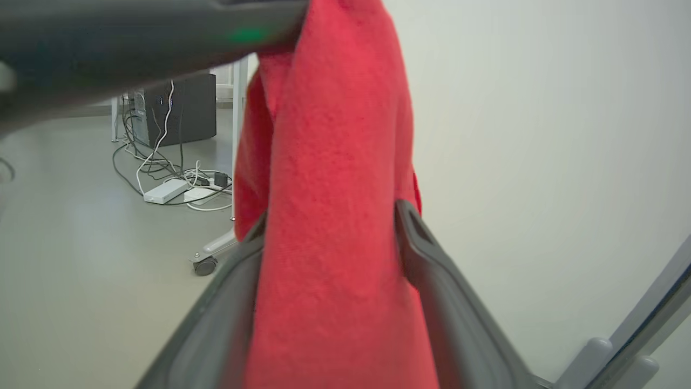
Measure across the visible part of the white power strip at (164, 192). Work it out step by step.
Actual span ≈ 19.1 cm
Endpoints: (147, 202), (186, 181)
Apparent span = √((186 − 147)² + (202 − 181)²) = 44 px
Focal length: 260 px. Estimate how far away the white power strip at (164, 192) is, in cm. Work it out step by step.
Depth = focal length × actual span ÷ apparent span = 260 × 19.1 ÷ 44 = 112.9 cm
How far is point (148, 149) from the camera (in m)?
1.627
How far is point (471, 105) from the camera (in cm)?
49.9
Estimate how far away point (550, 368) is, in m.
0.564
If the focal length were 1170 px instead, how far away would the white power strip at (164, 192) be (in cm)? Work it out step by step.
Depth = focal length × actual span ÷ apparent span = 1170 × 19.1 ÷ 44 = 507.9 cm
